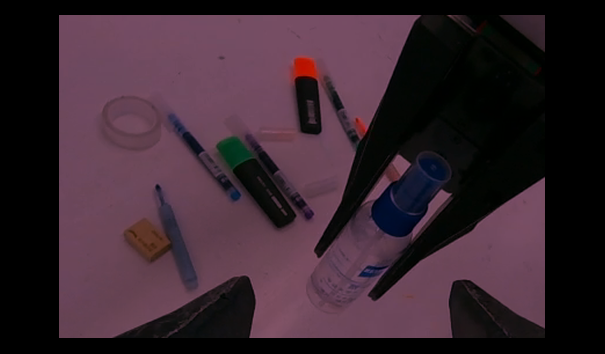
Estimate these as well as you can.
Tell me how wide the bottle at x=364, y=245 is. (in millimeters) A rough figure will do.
about 29 mm

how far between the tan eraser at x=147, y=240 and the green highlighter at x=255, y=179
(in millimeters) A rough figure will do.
about 114 mm

